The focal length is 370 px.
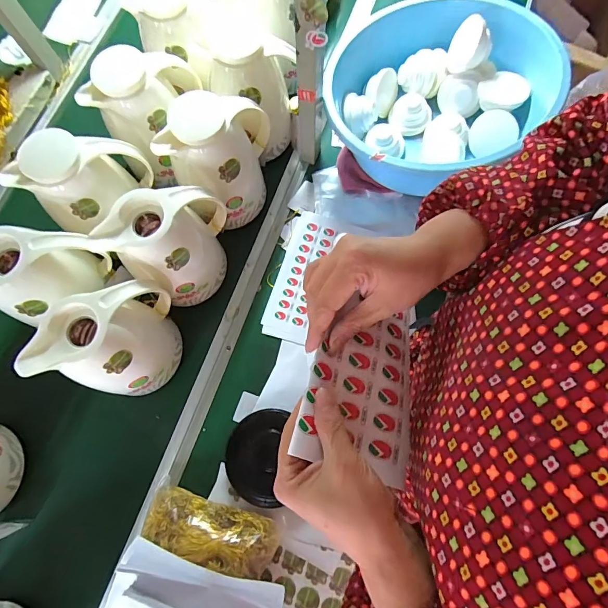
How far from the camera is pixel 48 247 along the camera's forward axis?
50.7 centimetres

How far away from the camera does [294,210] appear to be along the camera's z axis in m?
0.722

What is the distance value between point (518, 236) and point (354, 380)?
0.178m

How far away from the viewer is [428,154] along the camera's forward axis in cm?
71.1

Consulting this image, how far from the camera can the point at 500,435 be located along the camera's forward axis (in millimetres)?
225

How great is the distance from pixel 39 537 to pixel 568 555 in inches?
27.00

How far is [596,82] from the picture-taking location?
603mm

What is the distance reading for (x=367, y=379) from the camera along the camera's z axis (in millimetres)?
327

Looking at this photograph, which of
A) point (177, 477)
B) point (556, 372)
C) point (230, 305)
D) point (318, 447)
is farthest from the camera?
point (230, 305)

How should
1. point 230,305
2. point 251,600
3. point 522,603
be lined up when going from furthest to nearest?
point 230,305
point 251,600
point 522,603

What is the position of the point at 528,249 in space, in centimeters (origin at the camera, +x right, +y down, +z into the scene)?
(17.0, -4.2, 28.4)

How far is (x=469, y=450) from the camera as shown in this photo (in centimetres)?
24.0

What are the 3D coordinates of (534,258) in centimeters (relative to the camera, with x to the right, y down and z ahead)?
(16.6, -3.3, 27.0)

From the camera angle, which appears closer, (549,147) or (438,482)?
(438,482)

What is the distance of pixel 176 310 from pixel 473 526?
1.855ft

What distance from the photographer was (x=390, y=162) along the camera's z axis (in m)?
0.563

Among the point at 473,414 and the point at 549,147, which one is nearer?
the point at 473,414

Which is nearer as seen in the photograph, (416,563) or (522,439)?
(522,439)

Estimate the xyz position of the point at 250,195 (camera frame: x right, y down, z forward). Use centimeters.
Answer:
(-9.6, -19.5, 67.1)

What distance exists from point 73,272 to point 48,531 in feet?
1.298

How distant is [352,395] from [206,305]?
0.436 m

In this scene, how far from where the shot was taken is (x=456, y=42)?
655 millimetres

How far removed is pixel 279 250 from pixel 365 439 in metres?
0.453
